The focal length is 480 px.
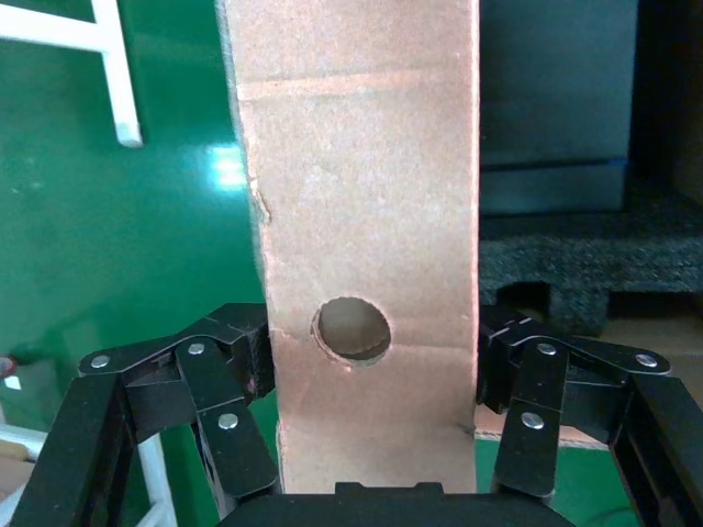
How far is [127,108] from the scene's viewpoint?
1.243 metres

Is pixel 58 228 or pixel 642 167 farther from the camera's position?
pixel 58 228

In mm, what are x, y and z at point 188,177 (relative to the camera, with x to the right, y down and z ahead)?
(-440, -232, 1263)

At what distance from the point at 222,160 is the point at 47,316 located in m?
0.939

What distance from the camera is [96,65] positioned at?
1219 mm

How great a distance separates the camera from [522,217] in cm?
43.5

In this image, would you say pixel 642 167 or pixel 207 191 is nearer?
pixel 642 167

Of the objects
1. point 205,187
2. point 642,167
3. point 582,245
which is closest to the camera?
point 582,245

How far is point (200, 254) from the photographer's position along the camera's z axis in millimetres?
1341

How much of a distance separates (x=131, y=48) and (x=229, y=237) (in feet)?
1.754

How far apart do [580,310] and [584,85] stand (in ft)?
0.649

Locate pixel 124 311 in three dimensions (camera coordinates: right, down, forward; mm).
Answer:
(-733, 154, 1496)

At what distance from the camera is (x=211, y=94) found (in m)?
1.166

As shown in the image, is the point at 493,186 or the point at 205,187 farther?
the point at 205,187

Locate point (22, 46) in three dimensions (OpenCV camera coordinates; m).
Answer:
(-0.904, -0.597, 1.257)

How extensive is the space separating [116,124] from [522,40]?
1158 millimetres

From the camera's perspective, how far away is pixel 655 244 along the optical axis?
1.171 feet

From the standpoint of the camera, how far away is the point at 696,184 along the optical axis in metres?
0.419

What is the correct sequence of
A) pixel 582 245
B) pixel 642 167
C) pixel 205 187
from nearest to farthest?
pixel 582 245 → pixel 642 167 → pixel 205 187

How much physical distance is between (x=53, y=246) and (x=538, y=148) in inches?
60.26

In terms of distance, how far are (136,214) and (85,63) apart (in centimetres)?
41.9

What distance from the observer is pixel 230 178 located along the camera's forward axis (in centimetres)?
123.3

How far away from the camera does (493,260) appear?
39.8cm
